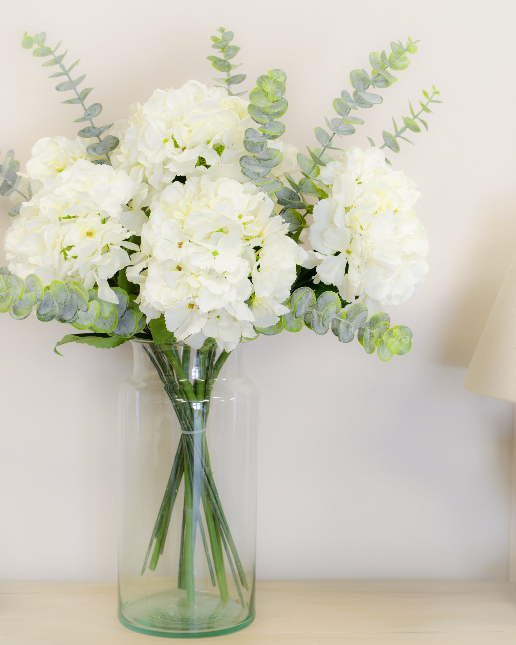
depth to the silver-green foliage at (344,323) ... 824 millimeters
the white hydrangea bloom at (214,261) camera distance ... 787 millimeters
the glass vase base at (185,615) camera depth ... 925 millimeters
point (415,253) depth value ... 854 millimeters
